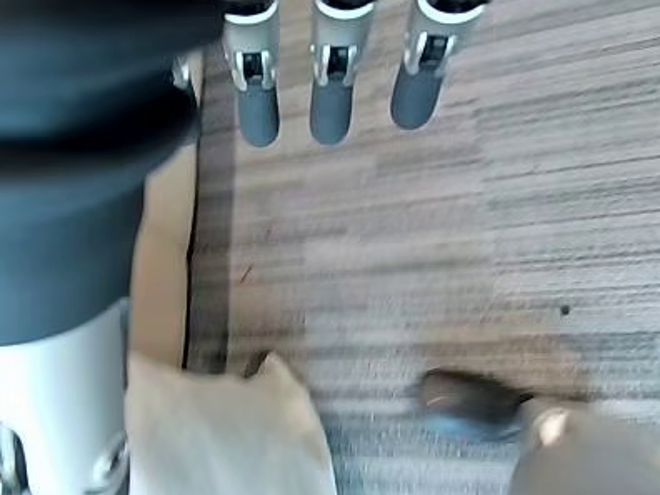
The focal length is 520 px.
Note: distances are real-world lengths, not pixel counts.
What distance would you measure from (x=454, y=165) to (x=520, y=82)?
0.432 feet

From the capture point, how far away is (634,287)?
0.634m

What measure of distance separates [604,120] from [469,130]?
14.2 cm

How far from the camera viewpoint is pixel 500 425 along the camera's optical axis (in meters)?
0.591

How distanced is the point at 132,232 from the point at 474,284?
636 millimetres

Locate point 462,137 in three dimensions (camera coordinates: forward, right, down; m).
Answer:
(0.719, 0.164, -0.141)

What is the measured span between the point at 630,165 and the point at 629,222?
0.218 ft

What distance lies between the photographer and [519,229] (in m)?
0.674

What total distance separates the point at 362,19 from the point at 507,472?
0.583m

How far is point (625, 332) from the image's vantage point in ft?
2.050

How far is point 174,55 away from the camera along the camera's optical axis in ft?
0.195

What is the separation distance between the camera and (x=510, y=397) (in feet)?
1.986

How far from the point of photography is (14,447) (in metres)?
0.062

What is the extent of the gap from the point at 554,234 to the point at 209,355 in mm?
449

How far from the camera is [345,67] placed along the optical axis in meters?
0.165

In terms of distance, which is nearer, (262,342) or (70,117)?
(70,117)

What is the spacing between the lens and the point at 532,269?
658 millimetres

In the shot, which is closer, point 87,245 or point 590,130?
point 87,245

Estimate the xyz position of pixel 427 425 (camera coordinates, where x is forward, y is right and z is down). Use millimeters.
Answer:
(633, 106, 202)

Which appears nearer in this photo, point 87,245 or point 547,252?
point 87,245

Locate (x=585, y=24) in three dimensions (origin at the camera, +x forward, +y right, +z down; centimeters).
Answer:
(72.3, 30.8, -27.6)
